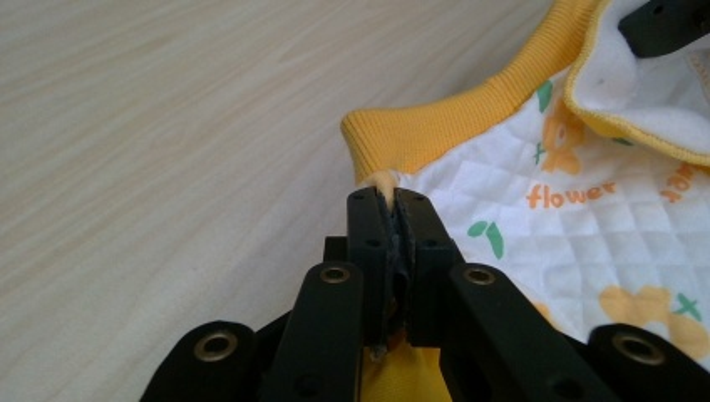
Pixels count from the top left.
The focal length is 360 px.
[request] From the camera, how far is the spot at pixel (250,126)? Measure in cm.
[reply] Around 19.1 centimetres
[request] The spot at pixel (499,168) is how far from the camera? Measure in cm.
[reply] Around 12.4 centimetres
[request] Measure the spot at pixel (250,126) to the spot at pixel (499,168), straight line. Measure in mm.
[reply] Around 127 millimetres
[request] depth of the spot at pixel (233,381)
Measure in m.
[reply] Around 0.052 metres
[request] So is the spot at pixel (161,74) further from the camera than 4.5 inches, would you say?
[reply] Yes
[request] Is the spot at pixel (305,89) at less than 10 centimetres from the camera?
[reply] No
